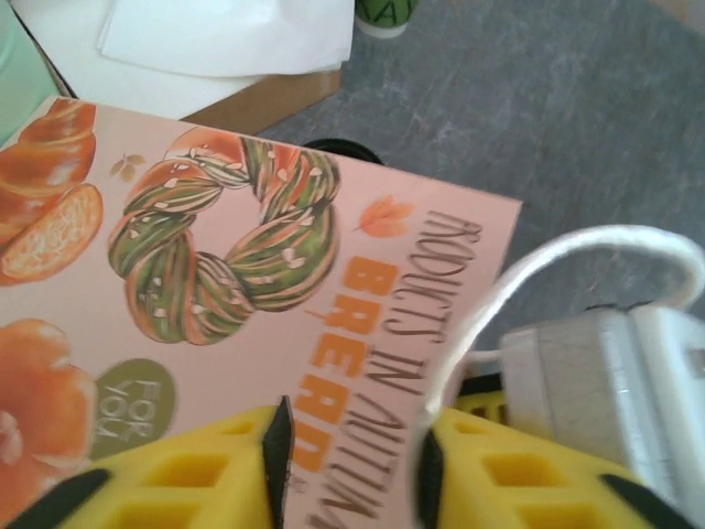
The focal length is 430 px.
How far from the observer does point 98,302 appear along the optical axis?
19.1 cm

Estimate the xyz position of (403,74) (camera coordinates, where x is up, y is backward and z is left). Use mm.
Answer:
(190, -430, -56)

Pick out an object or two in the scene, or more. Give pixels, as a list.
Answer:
- white cord handle [572,248]

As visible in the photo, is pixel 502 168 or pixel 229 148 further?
pixel 502 168

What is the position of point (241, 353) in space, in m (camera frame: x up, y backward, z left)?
(-0.034, -0.167, 0.041)

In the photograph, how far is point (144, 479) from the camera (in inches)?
2.53

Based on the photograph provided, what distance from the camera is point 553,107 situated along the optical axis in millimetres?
438

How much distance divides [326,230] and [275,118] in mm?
240

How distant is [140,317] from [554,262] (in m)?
0.326

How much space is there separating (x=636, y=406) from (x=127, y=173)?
230 millimetres

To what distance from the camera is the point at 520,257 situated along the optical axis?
369 millimetres

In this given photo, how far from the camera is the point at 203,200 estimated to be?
20.3 centimetres

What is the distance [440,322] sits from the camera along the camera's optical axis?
0.153 metres

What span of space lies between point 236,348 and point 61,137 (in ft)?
0.572

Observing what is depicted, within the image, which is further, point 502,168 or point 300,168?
point 502,168

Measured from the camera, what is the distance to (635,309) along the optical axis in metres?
0.082

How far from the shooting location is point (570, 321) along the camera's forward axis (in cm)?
8.7

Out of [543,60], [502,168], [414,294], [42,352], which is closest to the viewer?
[414,294]
